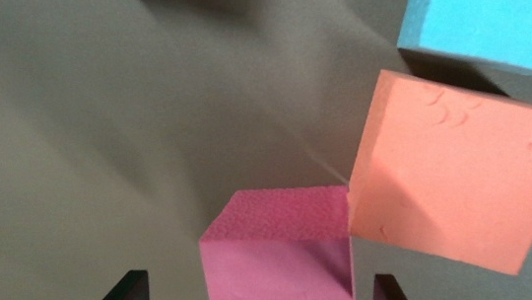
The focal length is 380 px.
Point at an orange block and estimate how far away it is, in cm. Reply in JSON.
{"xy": [461, 176], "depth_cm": 12.9}
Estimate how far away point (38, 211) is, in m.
0.231
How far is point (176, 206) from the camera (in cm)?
21.6
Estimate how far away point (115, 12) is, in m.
0.194
